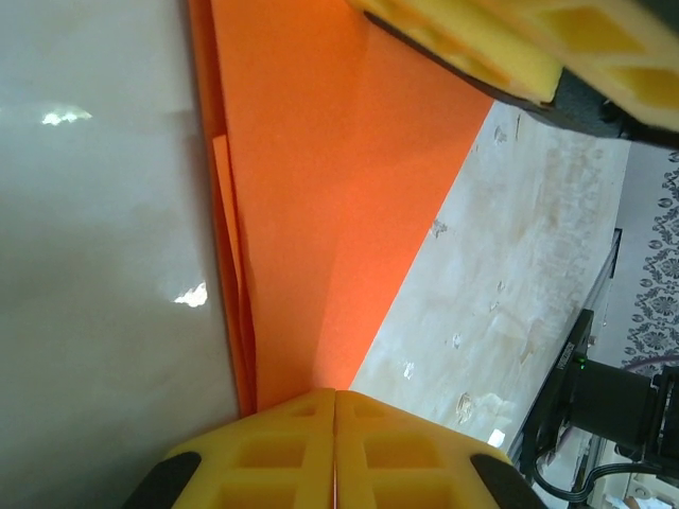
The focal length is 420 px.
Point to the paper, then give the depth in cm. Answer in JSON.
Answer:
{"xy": [308, 191], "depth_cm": 7.9}

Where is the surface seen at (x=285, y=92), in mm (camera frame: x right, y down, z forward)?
(-8, -28, 70)

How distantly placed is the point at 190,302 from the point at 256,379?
0.022 metres

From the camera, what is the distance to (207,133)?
0.062 m

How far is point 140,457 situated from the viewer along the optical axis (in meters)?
0.064

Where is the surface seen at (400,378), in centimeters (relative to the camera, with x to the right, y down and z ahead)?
(2.1, 3.7, 13.0)

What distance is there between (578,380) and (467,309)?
26.0 centimetres

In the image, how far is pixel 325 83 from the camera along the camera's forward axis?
7.6 cm

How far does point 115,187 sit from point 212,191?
0.59 inches

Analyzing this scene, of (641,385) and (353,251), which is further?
(641,385)

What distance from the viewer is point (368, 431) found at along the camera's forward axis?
2.80 inches

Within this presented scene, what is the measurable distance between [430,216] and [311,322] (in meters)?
0.053

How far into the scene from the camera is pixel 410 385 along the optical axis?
13.6 cm

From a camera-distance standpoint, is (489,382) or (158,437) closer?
(158,437)

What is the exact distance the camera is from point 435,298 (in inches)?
5.45

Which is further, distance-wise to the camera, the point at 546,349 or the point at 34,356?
the point at 546,349

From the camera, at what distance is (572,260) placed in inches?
12.92

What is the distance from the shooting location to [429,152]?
0.364ft
